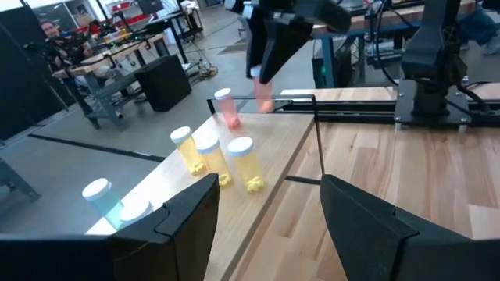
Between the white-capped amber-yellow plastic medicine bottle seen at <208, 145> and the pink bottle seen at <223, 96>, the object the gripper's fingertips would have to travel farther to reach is the pink bottle.
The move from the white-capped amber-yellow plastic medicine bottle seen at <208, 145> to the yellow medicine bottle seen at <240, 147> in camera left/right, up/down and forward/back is 3.4 cm right, 0.2 cm down and 1.8 cm back.
